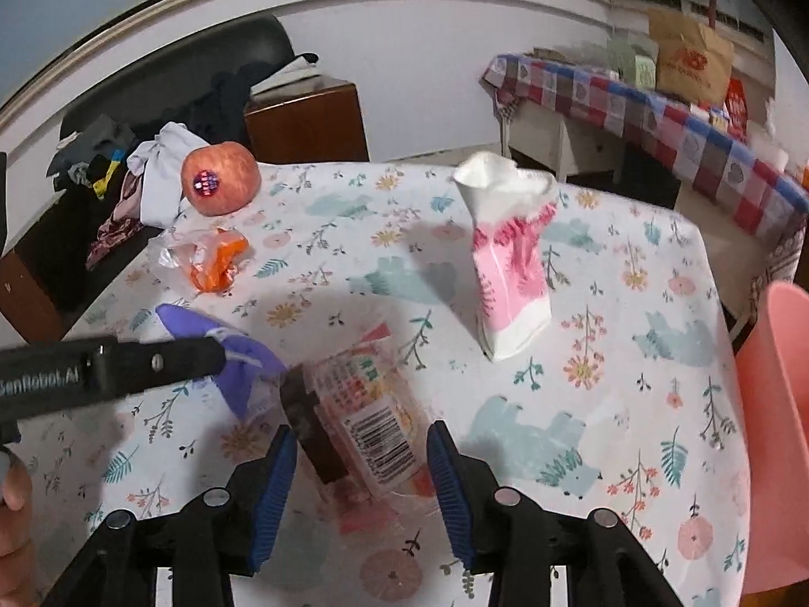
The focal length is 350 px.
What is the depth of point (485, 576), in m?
0.10
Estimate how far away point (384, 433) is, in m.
0.10
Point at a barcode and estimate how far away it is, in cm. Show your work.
Location: (376, 434)
Opposite edges: (362, 456), (403, 433)
Apparent size = √((403 − 362)² + (456 − 433)²) = 47 px
True size ≈ 1.5 cm
Depth = focal length × true size / apparent size = 350 × 1.5 / 47 = 11.2 cm
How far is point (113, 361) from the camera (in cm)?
8.5
